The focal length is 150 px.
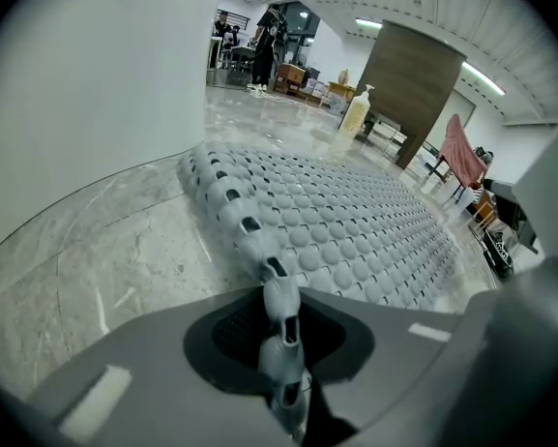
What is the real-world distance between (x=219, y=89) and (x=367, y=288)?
1.890 meters

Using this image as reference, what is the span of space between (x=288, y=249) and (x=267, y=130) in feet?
1.273

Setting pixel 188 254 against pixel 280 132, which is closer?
pixel 188 254

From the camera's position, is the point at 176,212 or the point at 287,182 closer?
the point at 176,212

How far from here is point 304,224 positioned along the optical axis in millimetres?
170

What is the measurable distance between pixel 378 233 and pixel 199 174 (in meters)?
0.263

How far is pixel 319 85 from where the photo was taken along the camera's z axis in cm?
357.3

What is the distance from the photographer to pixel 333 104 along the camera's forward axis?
3.837m

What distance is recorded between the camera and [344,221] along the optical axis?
19.9 cm

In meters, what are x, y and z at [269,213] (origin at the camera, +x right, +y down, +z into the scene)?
(-0.011, -0.011, 0.164)

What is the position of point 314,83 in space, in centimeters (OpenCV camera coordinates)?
(120.9, -460.0, 358.1)

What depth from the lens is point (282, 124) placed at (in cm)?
47.9

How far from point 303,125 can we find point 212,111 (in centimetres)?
38.1

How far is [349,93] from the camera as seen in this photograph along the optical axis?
149.3cm

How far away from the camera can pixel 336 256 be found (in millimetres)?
155

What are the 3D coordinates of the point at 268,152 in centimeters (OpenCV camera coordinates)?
(-2.1, -14.2, 27.1)

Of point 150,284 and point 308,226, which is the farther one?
point 308,226

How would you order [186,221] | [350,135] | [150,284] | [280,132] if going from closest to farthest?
[150,284] < [186,221] < [280,132] < [350,135]

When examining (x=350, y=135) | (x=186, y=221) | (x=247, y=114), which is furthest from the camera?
(x=350, y=135)

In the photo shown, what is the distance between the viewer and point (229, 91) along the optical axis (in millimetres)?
1049

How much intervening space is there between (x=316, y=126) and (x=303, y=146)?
0.410 metres

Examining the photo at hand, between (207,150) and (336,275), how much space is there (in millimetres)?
226

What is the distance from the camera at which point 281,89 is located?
2.971 metres
